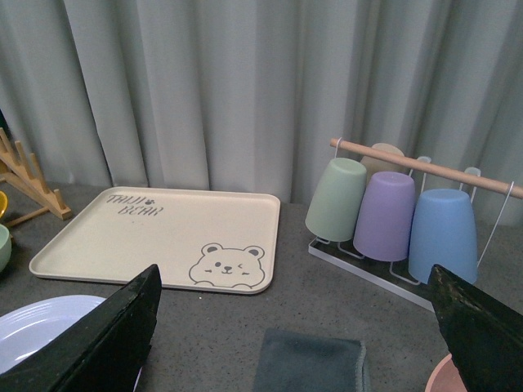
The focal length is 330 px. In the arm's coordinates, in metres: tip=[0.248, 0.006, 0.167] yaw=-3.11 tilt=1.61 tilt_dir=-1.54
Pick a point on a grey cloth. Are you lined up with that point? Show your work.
Grey cloth: at (298, 363)
Where the gripper would land if lowered straight down: below the picture
Error right in the picture ~ 0.027 m
Error up in the picture ~ 0.157 m
Picture right, in the arm's axes = (cos(yaw), sin(yaw)) = (cos(-3.11), sin(-3.11)) = (-1.000, -0.032)
Picture up, in the arm's axes = (-sin(yaw), cos(yaw)) = (0.032, -1.000)
Move = error right * picture right + error up * picture up = 0.027 * (-1.000, -0.032) + 0.157 * (0.032, -1.000) = (-0.022, -0.158) m
New position = tip + move = (0.248, 0.006) + (-0.022, -0.158) = (0.226, -0.152) m
Distance to move = sqrt((-0.022)**2 + (-0.158)**2) = 0.160 m
Lined up (within 0.02 m)? 0.160 >= 0.02, so no
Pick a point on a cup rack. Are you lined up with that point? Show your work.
Cup rack: at (341, 255)
Where the gripper would land if lowered straight down: below the picture
Error right in the picture ~ 0.115 m
Error up in the picture ~ 0.348 m
Picture right, in the arm's axes = (cos(yaw), sin(yaw)) = (cos(-3.11), sin(-3.11)) = (-1.000, -0.032)
Picture up, in the arm's axes = (-sin(yaw), cos(yaw)) = (0.032, -1.000)
Move = error right * picture right + error up * picture up = 0.115 * (-1.000, -0.032) + 0.348 * (0.032, -1.000) = (-0.104, -0.352) m
New position = tip + move = (0.248, 0.006) + (-0.104, -0.352) = (0.144, -0.346) m
Distance to move = sqrt((-0.104)**2 + (-0.352)**2) = 0.367 m
Lined up (within 0.02 m)? 0.367 >= 0.02, so no
